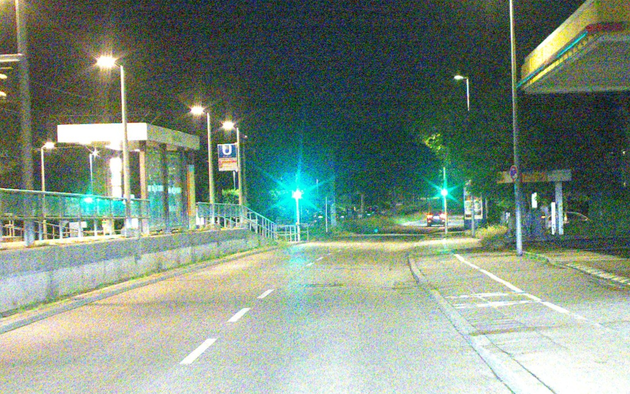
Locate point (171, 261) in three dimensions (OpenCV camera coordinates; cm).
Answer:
(-358, 160, 3958)

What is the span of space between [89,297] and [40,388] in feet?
46.8

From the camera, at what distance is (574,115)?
6158 centimetres

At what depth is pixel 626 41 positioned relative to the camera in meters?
31.9

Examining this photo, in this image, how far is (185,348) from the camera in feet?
60.0

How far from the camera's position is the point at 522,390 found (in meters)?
12.7

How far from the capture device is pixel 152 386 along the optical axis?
1408 cm

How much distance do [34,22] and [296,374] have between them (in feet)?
44.1

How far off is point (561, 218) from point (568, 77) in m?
28.5

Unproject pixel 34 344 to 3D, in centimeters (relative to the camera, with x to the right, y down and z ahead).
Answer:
(-348, 181, 1970)

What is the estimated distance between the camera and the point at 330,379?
565 inches

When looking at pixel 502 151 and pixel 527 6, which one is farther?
pixel 502 151

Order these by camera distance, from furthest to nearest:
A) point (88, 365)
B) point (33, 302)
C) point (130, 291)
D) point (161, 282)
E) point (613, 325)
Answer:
point (161, 282), point (130, 291), point (33, 302), point (613, 325), point (88, 365)

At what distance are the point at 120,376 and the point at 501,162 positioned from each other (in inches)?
1900

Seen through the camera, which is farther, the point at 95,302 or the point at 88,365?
the point at 95,302

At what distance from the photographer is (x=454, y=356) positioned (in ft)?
54.1

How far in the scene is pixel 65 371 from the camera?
620 inches

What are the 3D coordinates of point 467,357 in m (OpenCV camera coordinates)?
(1.56, 1.63, 16.22)

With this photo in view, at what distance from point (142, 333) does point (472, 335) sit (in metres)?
4.65

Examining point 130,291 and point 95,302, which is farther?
point 130,291

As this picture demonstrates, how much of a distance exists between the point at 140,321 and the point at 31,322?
1.73 metres

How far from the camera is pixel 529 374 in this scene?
43.7 ft

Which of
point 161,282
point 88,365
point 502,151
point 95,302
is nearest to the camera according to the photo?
point 88,365
